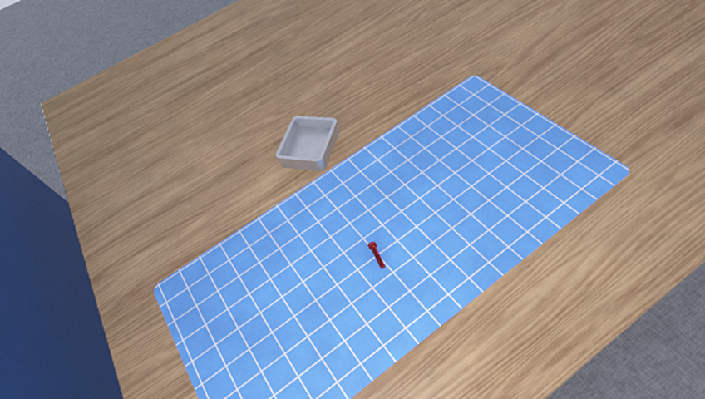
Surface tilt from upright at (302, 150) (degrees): 90°
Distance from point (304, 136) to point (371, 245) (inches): 10 inches
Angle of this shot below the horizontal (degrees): 53°
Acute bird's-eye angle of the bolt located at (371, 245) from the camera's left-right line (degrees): 69°
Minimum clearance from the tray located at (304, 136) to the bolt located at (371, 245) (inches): 7 inches
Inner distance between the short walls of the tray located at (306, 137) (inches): 3 inches
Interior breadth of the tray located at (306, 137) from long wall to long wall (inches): 3 inches
